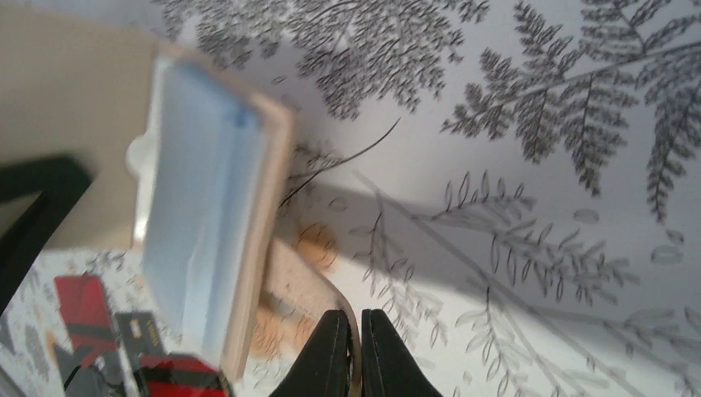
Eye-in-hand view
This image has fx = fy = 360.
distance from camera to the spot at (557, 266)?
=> 89 mm
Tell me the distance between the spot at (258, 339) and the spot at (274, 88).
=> 109 mm
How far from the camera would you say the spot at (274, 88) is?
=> 126 mm
